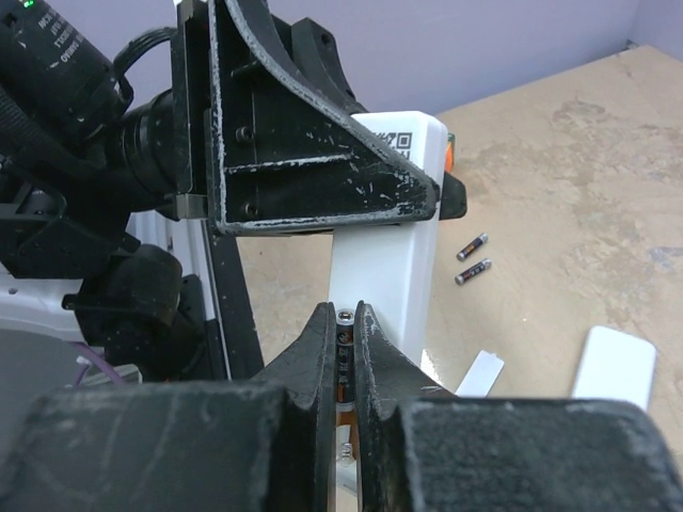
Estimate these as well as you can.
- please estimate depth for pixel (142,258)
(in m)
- 0.345 metres.
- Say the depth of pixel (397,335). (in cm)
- The camera is 14.9 centimetres from pixel (397,335).
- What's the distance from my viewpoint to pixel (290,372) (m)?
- It's 0.085 metres away.
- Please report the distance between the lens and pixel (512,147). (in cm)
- I'd say 56.2 centimetres.
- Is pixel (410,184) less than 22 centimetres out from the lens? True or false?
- true
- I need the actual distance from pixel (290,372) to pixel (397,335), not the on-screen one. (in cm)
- It comes to 7.0 centimetres.
